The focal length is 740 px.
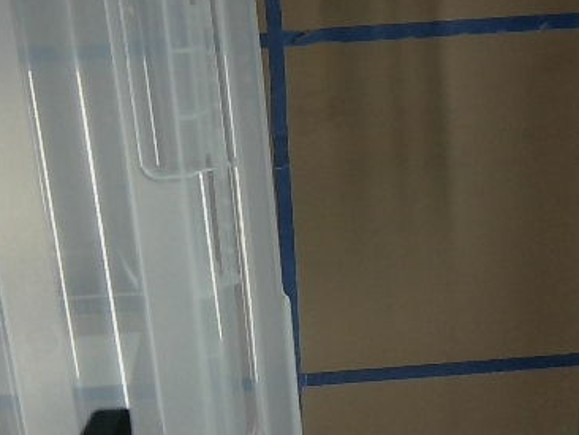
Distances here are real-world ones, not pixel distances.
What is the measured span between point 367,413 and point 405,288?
0.322 ft

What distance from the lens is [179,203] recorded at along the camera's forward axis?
35.9 cm

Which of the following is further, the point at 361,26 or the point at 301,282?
the point at 301,282

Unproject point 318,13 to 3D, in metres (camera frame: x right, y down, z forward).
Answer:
(0.019, -0.130, 0.461)

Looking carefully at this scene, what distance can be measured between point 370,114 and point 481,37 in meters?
0.09

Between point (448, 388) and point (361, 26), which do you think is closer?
point (361, 26)

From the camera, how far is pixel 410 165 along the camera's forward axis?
1.614ft

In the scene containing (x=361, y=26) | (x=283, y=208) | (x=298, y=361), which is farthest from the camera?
(x=298, y=361)

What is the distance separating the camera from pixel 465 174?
1.625ft

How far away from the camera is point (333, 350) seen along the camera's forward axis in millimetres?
528

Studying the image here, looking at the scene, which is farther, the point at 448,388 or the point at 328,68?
the point at 448,388

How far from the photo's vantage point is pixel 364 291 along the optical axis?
517 millimetres

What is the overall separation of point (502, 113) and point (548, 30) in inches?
2.38

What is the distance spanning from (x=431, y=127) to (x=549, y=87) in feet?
0.27

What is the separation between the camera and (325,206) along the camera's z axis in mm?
498

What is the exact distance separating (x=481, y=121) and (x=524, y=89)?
0.04 metres

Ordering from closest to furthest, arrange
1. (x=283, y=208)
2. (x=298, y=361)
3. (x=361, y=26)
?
(x=361, y=26) < (x=283, y=208) < (x=298, y=361)

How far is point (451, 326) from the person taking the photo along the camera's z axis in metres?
0.53

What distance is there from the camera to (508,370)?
0.54 metres

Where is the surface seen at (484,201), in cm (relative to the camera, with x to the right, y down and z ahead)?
(13.3, -1.1, 50.1)

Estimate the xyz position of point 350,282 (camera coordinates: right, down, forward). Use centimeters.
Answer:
(4.2, 4.5, 51.4)

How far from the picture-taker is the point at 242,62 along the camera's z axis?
0.30m
